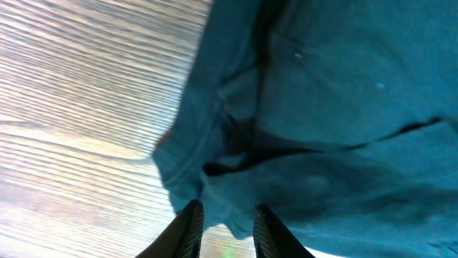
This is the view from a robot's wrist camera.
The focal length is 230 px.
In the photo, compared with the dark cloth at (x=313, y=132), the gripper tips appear lower.
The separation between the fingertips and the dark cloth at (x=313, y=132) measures 2 inches.
